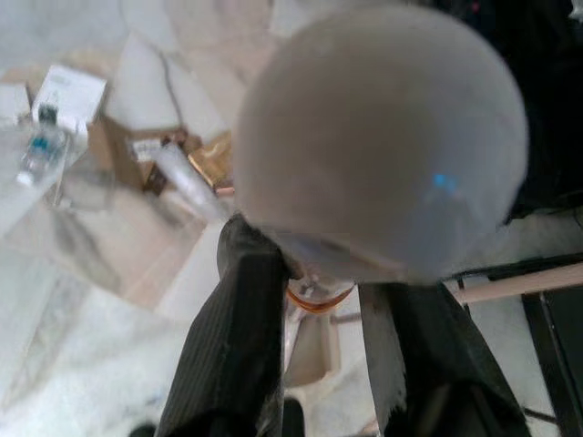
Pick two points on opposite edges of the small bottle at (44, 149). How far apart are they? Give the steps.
True size ≈ 16.0 cm
Edges: (32, 185), (57, 114)
Size in pixels = √((57 - 32)² + (185 - 114)²) = 75 px
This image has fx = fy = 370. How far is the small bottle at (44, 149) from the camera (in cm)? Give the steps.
Distance = focal length × true size / size in pixels = 370 × 16.0 / 75 = 78.9 cm
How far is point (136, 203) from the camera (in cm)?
82.0
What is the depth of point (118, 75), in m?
0.894
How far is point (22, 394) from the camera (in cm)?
65.5
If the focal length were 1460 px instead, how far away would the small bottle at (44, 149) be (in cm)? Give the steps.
Distance = focal length × true size / size in pixels = 1460 × 16.0 / 75 = 311.5 cm
